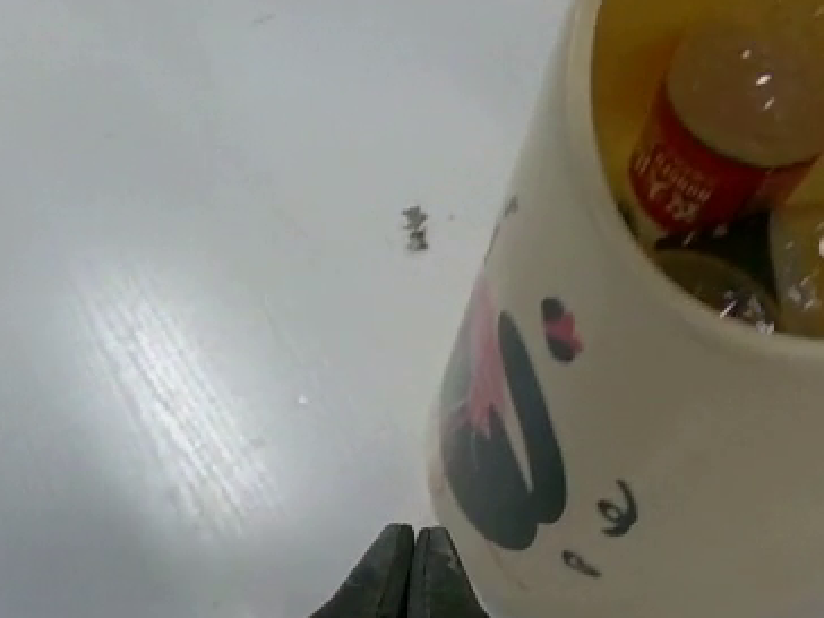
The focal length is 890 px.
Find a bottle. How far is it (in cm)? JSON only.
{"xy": [770, 75], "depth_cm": 27.1}
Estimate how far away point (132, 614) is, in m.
0.405
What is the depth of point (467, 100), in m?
0.541
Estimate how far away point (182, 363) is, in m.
0.454
